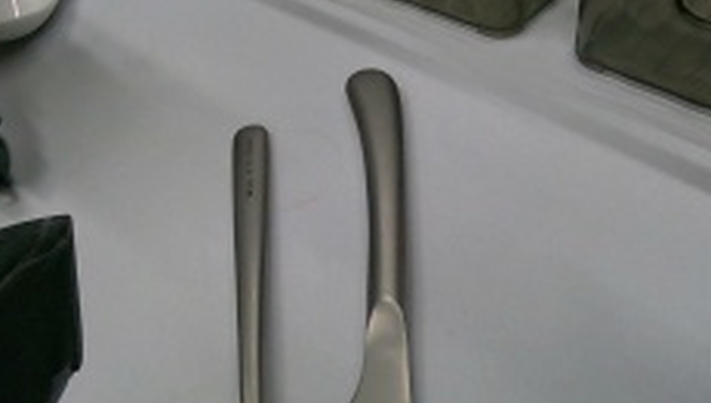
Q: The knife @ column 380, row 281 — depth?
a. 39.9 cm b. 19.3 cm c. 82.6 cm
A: b
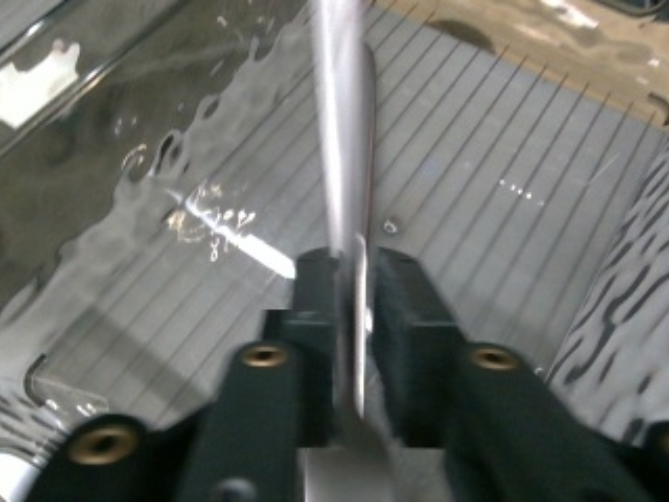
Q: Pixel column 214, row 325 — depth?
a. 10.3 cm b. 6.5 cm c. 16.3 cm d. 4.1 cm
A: c
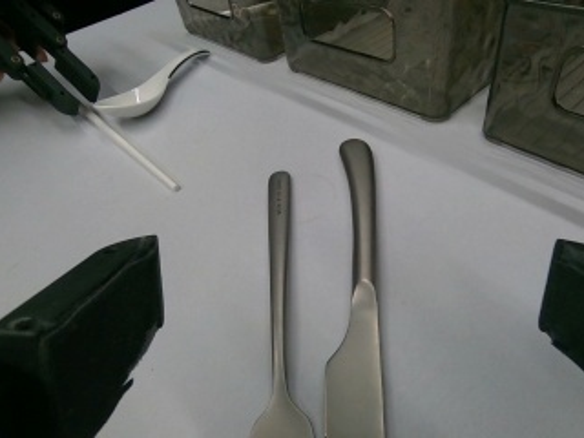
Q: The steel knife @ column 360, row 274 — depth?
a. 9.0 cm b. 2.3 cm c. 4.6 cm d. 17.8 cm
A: d
